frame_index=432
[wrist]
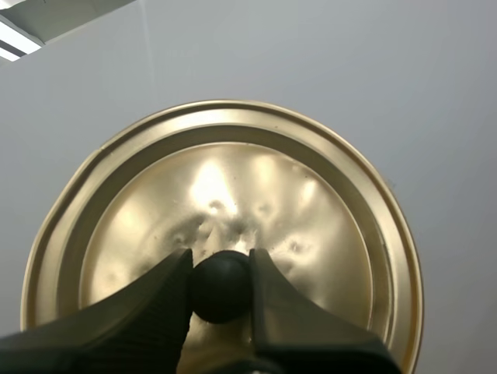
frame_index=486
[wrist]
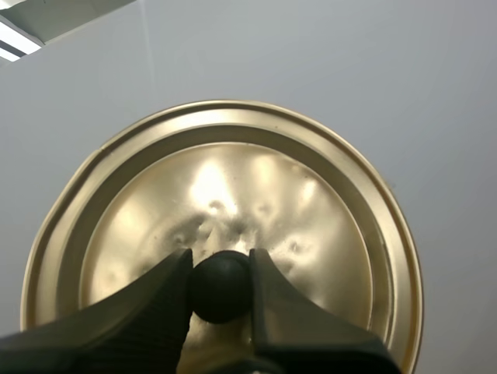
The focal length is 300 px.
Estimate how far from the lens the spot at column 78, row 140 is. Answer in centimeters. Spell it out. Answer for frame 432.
Twenty-seven centimetres
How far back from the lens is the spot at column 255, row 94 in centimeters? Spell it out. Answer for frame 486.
Twenty-five centimetres
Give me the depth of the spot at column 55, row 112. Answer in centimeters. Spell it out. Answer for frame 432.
Twenty-seven centimetres
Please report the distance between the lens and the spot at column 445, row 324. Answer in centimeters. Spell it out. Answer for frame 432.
Thirty-eight centimetres
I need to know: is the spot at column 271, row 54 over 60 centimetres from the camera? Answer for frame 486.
No
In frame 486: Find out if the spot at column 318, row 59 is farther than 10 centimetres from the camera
Yes
